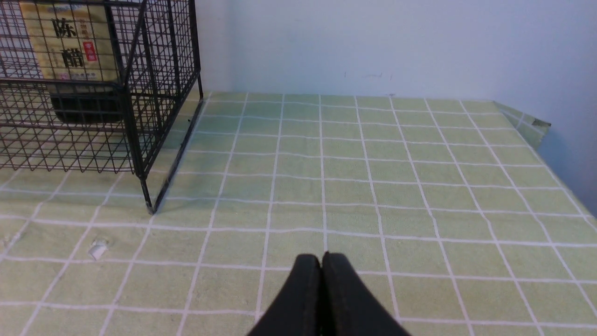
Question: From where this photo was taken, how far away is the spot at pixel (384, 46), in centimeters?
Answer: 55.9 cm

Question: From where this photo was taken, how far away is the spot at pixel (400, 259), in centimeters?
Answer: 34.5 cm

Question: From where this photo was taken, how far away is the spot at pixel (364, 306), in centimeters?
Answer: 8.4 cm

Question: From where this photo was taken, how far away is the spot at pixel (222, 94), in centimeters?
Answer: 58.5 cm

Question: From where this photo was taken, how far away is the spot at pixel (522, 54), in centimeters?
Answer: 57.0 cm

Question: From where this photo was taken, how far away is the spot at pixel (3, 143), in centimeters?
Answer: 43.3 cm

